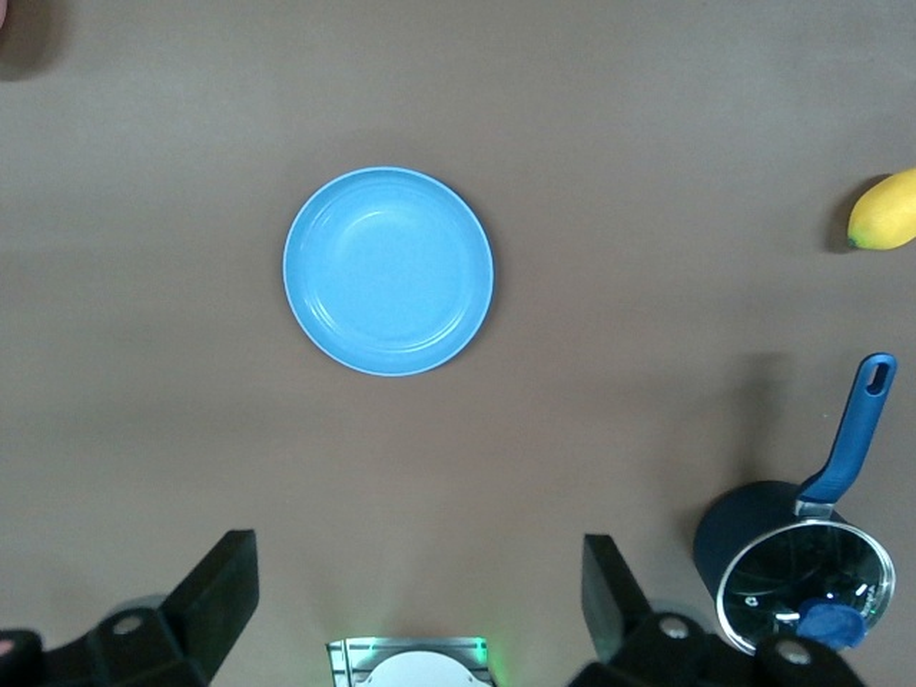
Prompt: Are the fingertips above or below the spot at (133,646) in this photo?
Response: above

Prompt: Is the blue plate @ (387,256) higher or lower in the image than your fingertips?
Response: higher

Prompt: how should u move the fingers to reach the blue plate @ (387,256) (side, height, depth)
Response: left 2.3in; up 4.0in; forward 15.3in

